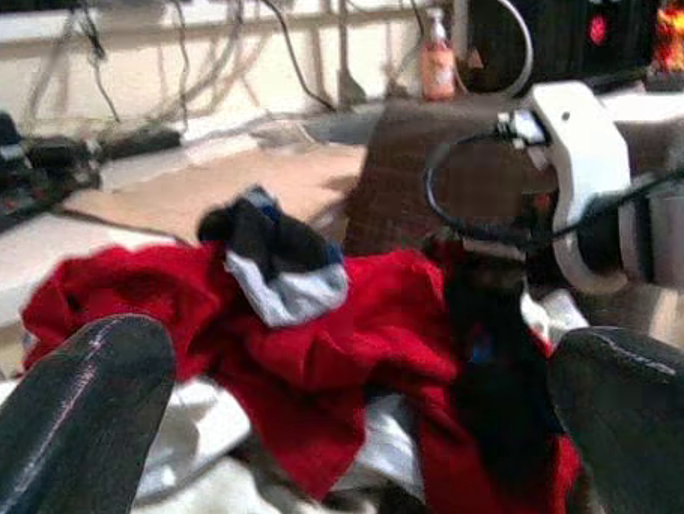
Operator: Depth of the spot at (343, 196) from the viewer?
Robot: Around 73 cm.
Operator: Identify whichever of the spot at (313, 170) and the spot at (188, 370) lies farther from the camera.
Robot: The spot at (313, 170) lies farther out.
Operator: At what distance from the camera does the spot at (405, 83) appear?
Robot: I'd estimate 132 cm.
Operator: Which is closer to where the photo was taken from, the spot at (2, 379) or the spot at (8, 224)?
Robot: It looks like the spot at (2, 379) is nearer.
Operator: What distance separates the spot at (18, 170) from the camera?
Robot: Looks like 74 cm.
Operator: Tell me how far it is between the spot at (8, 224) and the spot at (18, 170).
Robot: Straight line: 11 cm.
